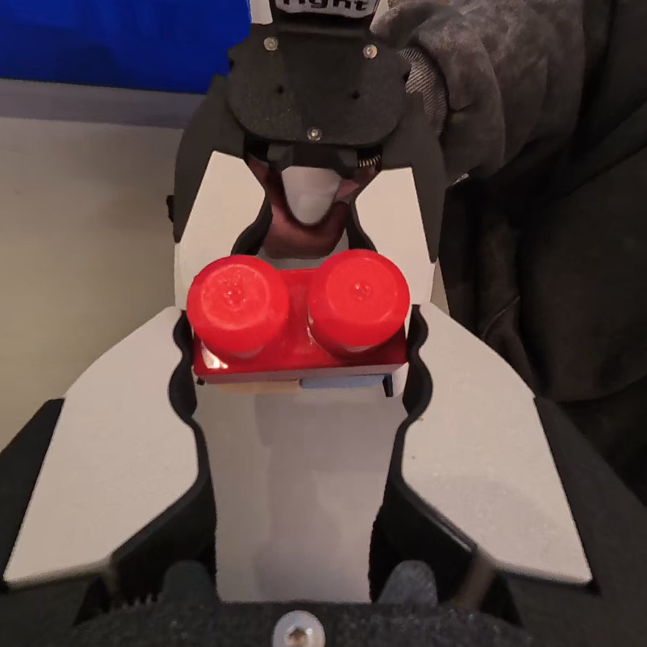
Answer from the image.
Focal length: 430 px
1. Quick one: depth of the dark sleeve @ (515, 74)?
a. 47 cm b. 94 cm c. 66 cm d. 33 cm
d
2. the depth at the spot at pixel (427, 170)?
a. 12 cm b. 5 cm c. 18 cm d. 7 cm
c
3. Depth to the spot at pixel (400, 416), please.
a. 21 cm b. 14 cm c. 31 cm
c
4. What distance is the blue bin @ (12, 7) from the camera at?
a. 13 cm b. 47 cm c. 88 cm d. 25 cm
d
